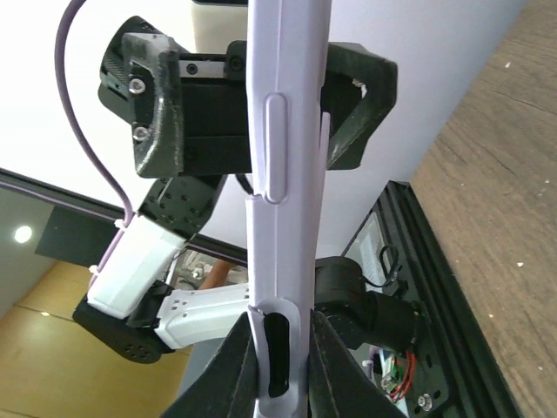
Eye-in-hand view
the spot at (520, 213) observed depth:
0.323 m.
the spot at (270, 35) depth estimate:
0.059 m.
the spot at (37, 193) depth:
0.719 m.
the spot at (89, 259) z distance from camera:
0.894 m.
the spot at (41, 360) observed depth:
3.378 m.
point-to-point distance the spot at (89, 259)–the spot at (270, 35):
0.985 m.
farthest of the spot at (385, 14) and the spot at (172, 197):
The spot at (385, 14).
